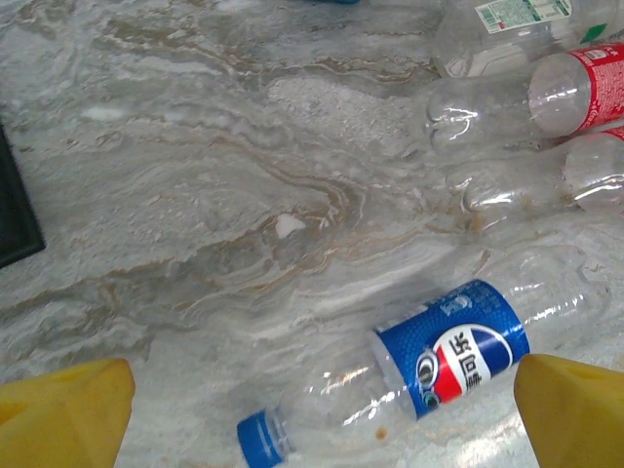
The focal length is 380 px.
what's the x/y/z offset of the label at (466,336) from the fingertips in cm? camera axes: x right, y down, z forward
(8.2, 2.2, 12.0)

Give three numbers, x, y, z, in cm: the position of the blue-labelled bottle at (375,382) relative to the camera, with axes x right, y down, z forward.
(3.3, 8.3, 21.5)

